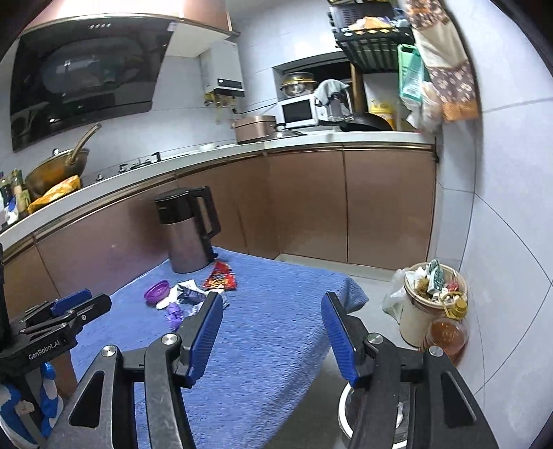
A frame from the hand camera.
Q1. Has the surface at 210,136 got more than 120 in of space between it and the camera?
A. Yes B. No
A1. B

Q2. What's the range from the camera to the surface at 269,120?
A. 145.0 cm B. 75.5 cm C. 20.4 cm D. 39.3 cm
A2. A

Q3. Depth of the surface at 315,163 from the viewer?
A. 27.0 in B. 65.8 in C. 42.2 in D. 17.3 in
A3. C

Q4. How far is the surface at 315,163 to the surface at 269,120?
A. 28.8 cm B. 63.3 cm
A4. B

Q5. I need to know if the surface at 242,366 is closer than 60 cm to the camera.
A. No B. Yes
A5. B

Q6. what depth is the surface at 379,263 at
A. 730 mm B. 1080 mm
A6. B

